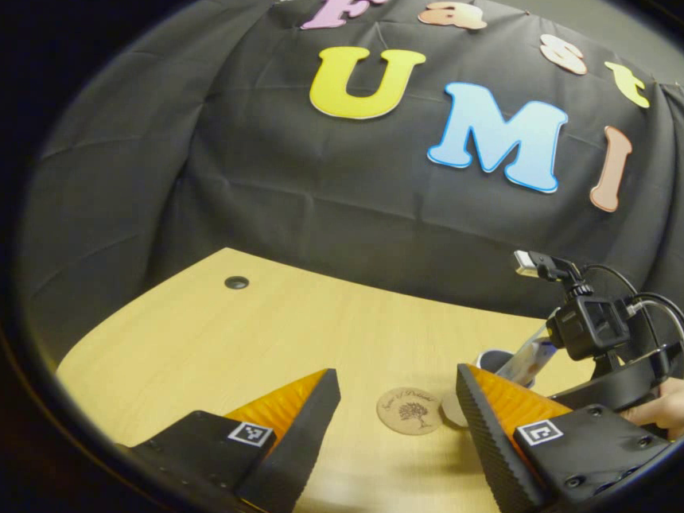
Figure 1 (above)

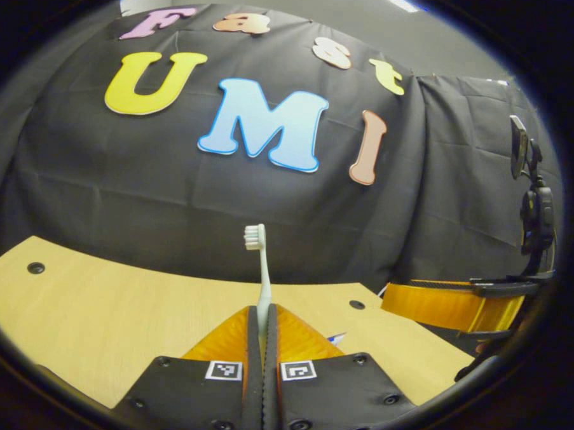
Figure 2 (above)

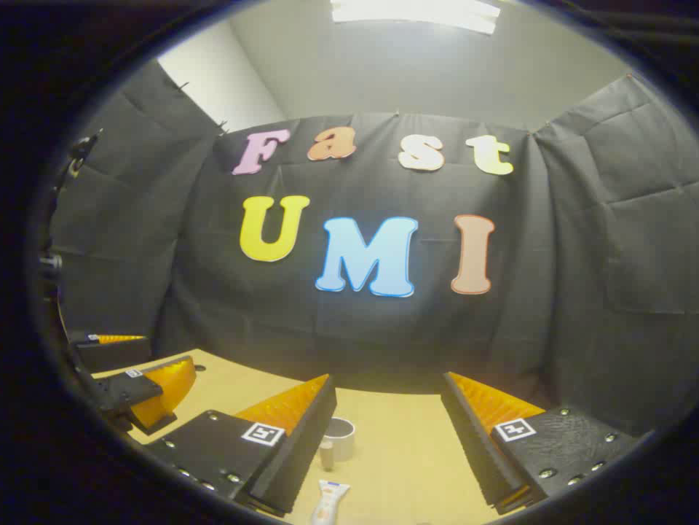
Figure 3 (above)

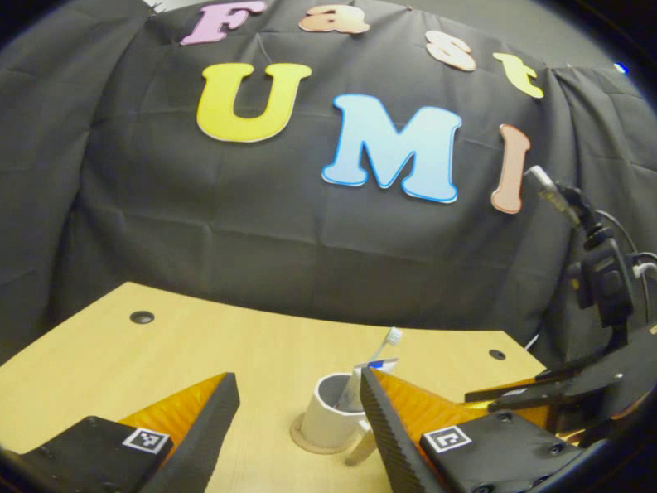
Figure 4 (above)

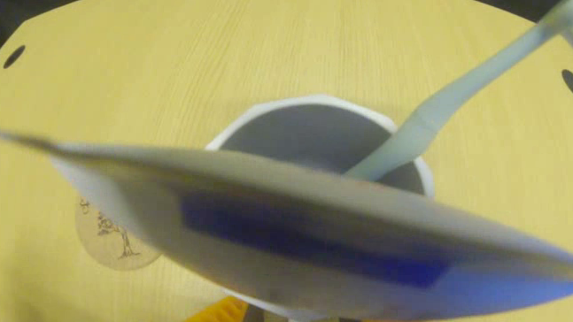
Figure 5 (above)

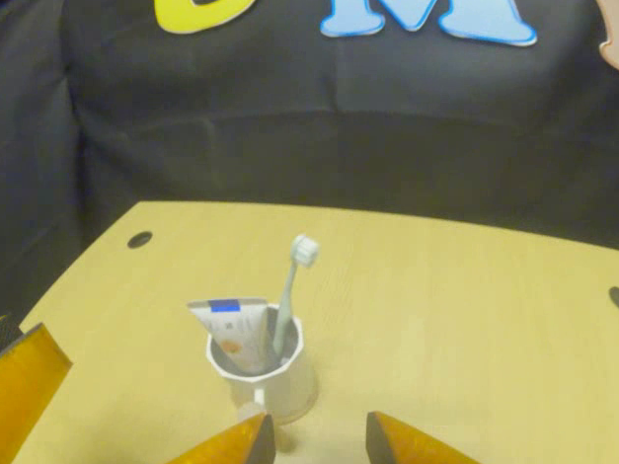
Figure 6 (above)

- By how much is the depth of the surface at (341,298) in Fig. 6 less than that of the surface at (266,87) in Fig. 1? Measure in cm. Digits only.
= 32.9
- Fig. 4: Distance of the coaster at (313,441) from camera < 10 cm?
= nope
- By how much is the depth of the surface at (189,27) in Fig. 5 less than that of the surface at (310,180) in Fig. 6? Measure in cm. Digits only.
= 44.1
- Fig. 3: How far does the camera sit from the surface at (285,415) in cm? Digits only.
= 8.8
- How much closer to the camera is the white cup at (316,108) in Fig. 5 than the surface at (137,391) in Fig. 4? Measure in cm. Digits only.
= 18.8
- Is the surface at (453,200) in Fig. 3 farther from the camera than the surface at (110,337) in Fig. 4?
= yep
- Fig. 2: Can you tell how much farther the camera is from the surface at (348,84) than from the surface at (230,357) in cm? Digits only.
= 67.4
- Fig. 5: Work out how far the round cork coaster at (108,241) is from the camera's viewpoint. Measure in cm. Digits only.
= 17.0
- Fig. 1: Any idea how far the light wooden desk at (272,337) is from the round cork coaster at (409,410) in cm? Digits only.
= 28.7
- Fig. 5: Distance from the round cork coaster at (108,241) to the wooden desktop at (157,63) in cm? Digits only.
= 18.0
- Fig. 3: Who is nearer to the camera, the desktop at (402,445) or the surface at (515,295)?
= desktop at (402,445)
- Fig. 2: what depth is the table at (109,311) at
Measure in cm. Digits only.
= 25.3
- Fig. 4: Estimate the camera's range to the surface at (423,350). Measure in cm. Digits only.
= 63.3
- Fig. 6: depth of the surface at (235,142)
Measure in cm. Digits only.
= 70.2
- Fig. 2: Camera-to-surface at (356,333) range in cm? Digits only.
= 44.0
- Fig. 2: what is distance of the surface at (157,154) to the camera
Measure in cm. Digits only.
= 55.2
